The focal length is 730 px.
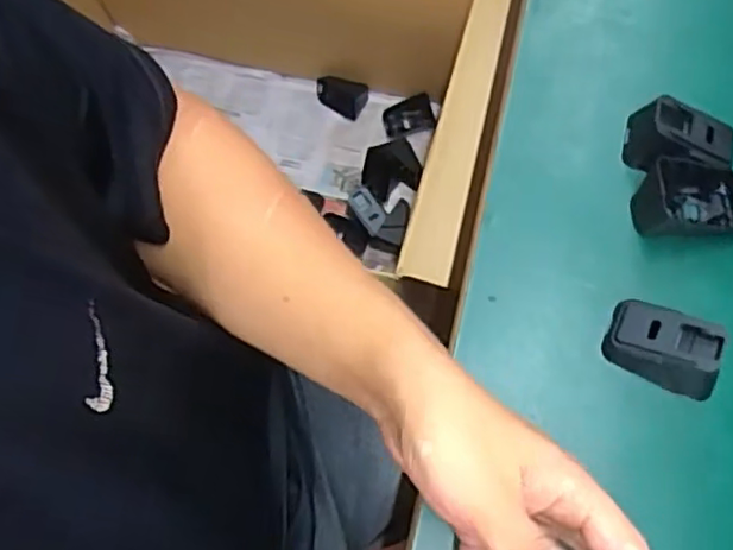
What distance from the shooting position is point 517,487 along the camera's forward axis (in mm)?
331

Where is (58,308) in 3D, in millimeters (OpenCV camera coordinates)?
(-113, 12, 283)

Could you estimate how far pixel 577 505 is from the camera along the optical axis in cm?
33.0

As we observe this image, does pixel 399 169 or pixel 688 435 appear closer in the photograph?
pixel 688 435

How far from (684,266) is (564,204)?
8.7 centimetres

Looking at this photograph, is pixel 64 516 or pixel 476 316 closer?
pixel 64 516

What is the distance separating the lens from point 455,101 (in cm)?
73.2

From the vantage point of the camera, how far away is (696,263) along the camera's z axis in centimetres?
45.3

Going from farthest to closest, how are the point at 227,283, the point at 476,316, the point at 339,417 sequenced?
1. the point at 339,417
2. the point at 476,316
3. the point at 227,283

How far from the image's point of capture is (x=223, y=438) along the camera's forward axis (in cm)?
42.4

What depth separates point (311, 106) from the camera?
1.02 m

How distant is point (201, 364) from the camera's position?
395 millimetres

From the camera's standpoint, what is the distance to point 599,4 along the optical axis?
52.3 centimetres

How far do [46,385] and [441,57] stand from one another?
2.323ft

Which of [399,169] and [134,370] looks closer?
[134,370]

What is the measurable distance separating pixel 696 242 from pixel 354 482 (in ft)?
1.05

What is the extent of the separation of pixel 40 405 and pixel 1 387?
2.2 cm

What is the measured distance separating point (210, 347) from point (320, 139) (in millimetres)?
643

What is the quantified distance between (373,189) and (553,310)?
0.55 m

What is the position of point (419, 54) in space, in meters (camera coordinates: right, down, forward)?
(0.066, -0.271, 0.886)

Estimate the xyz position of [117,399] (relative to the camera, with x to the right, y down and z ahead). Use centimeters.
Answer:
(-10.5, 5.3, 32.2)

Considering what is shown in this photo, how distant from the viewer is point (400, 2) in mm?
814

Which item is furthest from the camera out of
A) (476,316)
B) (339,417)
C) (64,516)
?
(339,417)
